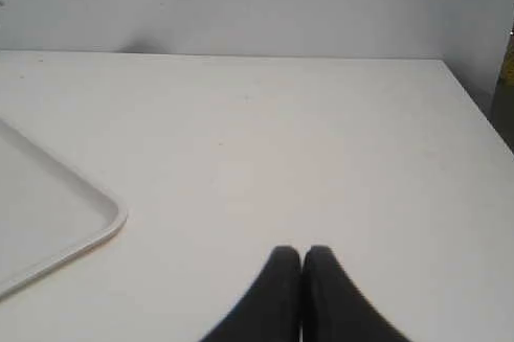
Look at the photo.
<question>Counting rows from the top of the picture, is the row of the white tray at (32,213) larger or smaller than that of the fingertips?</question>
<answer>smaller</answer>
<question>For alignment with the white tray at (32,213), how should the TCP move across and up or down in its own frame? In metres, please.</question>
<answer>0.207 left / 0.107 down</answer>
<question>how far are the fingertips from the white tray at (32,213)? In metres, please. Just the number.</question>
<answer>0.364</answer>
